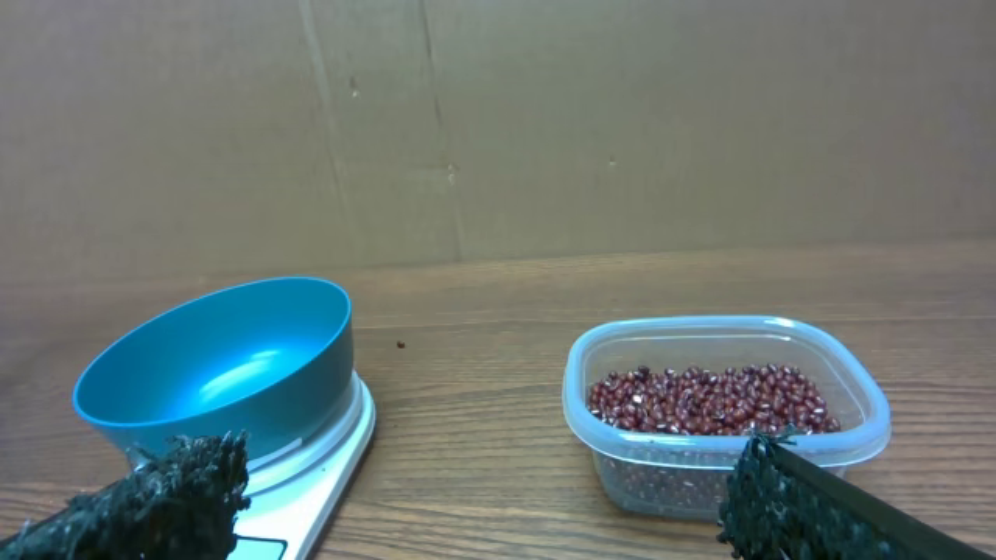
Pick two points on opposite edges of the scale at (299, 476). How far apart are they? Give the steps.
Actual size ≈ 5.1 cm
Opposite edges: (271, 454), (343, 494)
Size in the image = √((343 - 271)² + (494 - 454)²) = 82 px
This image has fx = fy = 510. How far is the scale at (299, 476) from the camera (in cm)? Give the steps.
Distance = focal length · actual size / size in the image = 510 · 5.1 / 82 = 31.7 cm
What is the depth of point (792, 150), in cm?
53.3
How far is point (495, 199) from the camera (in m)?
0.612
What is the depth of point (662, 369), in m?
0.337
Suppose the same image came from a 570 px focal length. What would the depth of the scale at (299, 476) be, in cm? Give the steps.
Distance = focal length · actual size / size in the image = 570 · 5.1 / 82 = 35.5 cm
